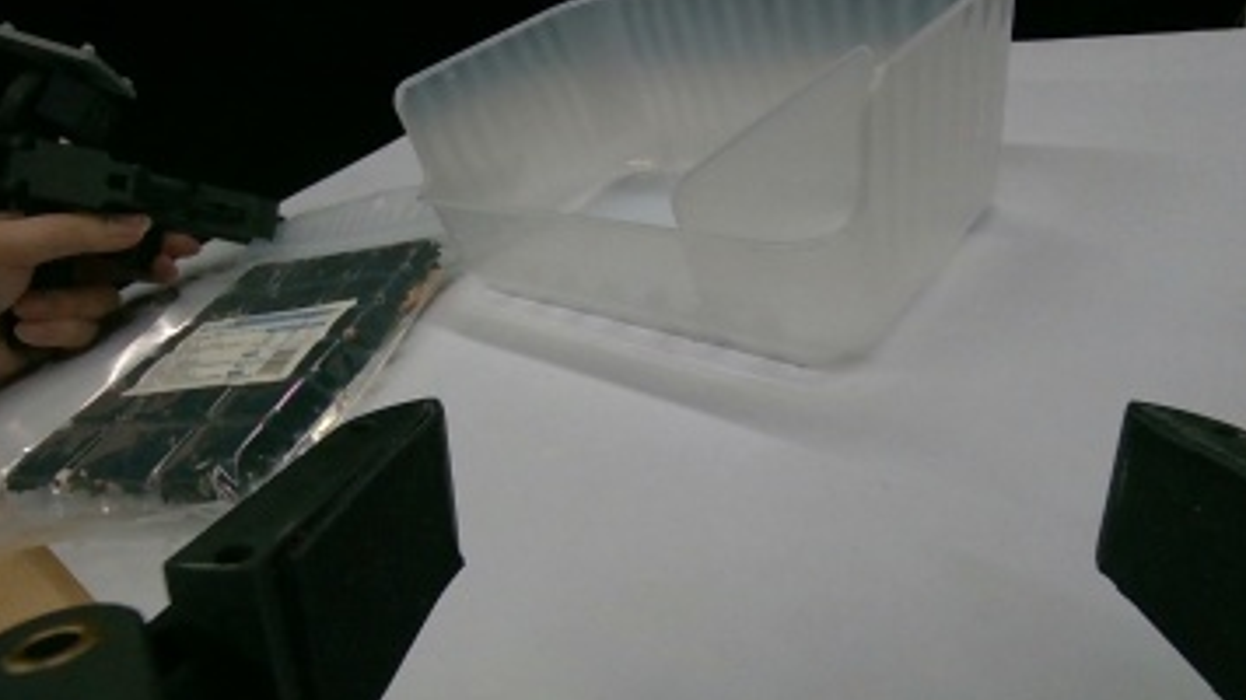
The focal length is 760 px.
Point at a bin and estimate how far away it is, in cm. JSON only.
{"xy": [740, 180], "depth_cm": 26.6}
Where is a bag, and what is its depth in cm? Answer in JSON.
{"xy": [232, 362], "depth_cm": 33.2}
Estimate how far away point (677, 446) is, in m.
0.242
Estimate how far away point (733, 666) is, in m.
0.179
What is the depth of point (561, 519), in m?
0.230
